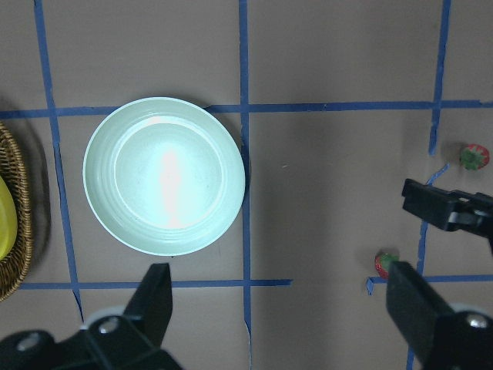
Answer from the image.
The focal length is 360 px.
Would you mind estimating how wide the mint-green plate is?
0.197 m
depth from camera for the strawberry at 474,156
0.435 m
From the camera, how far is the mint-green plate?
0.456 m
